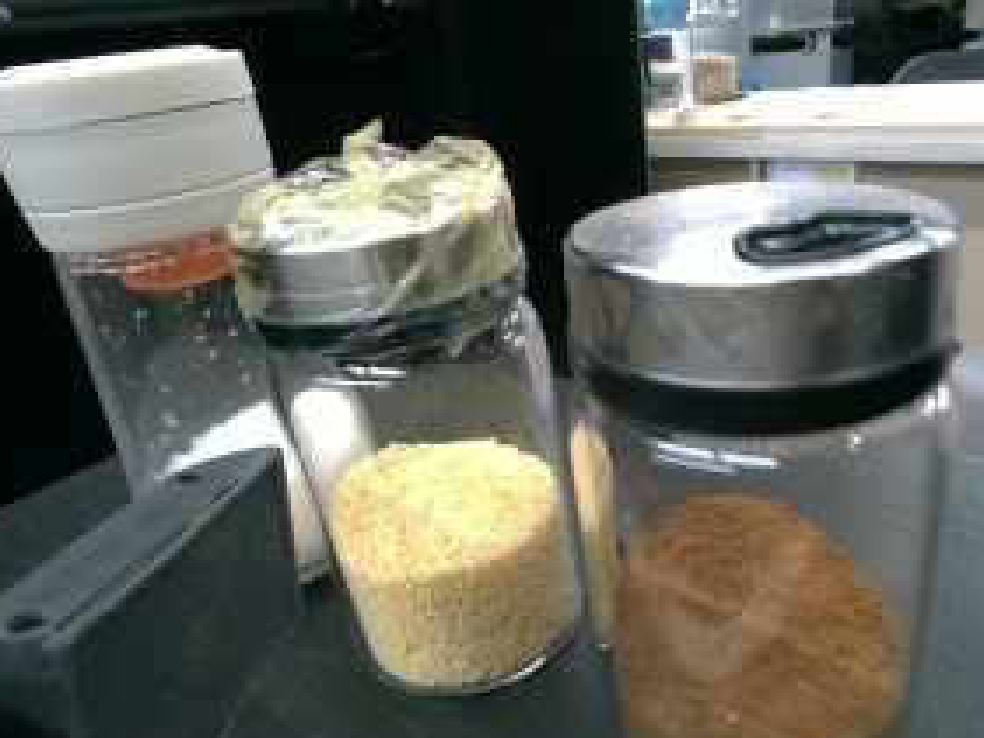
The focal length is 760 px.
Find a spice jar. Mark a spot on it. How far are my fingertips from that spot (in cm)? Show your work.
Where the fingertips would meet: pixel (647, 464), depth ≈ 11.2 cm
Spice jar: pixel (761, 292), depth ≈ 8.7 cm
Forward = object depth - fingertip depth = 8.7 - 11.2 = -2.5 cm
Right of the fingertips ≈ 1.1 cm
Down from the fingertips ≈ -2.1 cm
Total distance = √(forward² + right² + down²) = √((-2.5)² + 1.1² + (-2.1)²) = 3.4 cm
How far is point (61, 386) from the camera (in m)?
1.10
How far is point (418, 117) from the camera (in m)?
1.48
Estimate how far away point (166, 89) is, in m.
0.16
